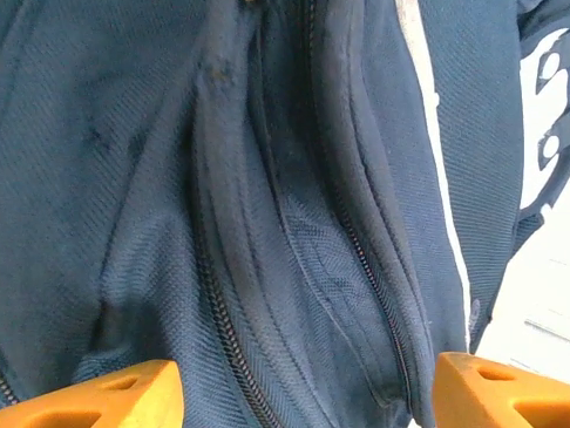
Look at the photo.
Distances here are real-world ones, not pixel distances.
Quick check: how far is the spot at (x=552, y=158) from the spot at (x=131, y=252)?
28.9cm.
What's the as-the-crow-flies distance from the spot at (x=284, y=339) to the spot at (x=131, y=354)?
3.4cm.
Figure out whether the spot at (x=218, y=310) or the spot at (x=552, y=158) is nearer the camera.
The spot at (x=218, y=310).
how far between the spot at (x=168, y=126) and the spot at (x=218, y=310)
4.1cm.
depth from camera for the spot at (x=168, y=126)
9.7cm.
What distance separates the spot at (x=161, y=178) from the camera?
9.8cm.
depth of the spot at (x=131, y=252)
9.8cm.
